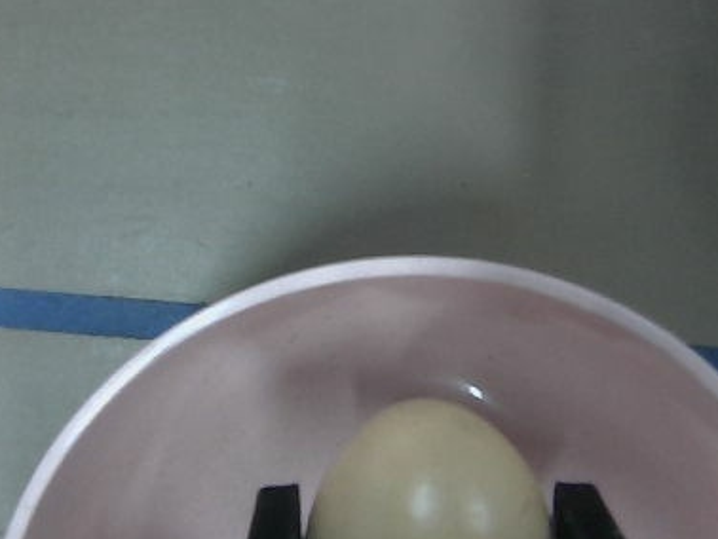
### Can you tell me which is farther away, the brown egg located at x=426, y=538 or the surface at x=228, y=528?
The surface at x=228, y=528, by depth.

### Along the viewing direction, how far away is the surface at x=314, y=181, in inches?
The depth is 8.4 inches.

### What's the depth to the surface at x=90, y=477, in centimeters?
Its depth is about 16.9 centimeters.

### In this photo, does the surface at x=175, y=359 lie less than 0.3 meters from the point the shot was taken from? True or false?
True

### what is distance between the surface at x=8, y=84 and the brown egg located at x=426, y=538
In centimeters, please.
14.5 centimeters

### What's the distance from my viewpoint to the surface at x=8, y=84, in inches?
Looks like 8.3 inches.

